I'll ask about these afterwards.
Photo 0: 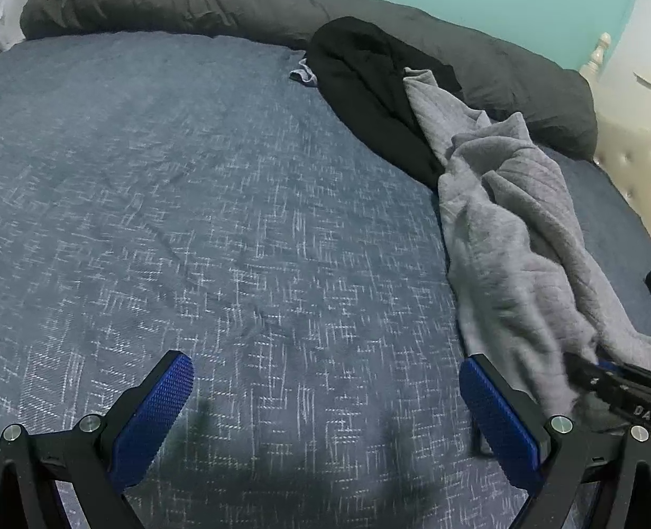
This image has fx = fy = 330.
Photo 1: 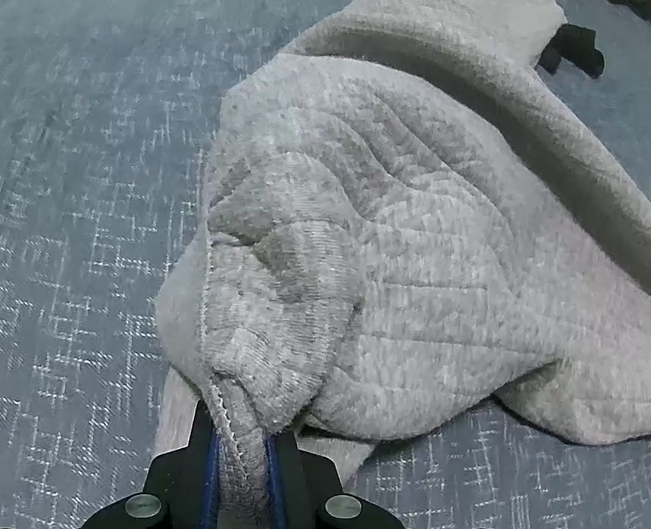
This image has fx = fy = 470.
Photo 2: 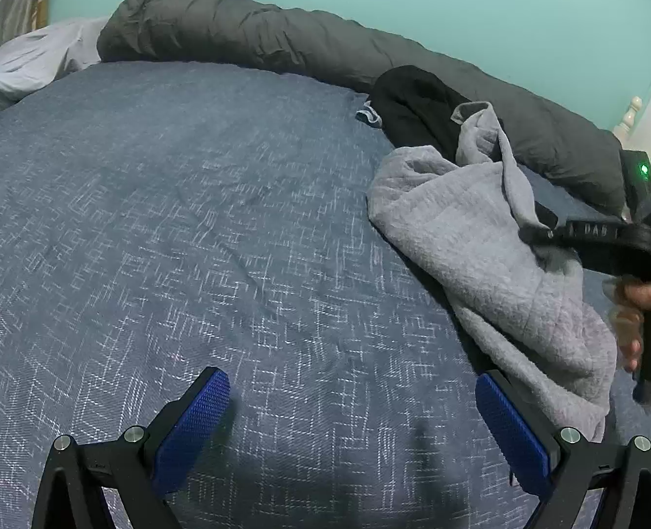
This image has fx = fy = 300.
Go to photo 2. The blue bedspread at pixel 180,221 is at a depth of 214 millimeters.
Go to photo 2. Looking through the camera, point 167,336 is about 150 millimeters away.
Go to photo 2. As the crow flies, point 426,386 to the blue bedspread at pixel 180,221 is 212 millimeters.
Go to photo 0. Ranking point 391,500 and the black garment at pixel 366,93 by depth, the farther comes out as the black garment at pixel 366,93.
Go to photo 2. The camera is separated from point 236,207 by 243 millimeters.
